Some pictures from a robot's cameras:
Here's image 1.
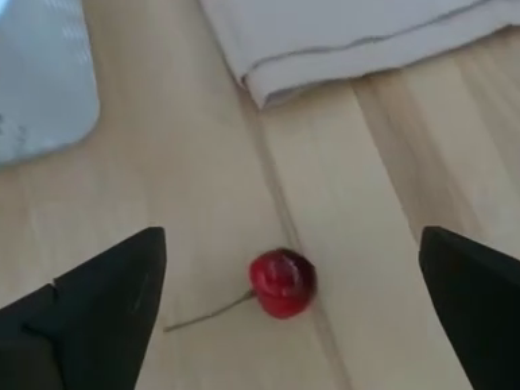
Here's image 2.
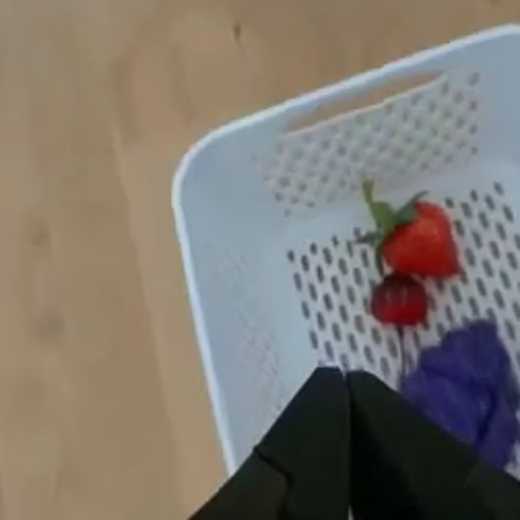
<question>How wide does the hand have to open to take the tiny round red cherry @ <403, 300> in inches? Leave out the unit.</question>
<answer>1</answer>
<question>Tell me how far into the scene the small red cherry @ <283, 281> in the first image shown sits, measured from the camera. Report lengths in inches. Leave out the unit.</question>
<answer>6</answer>
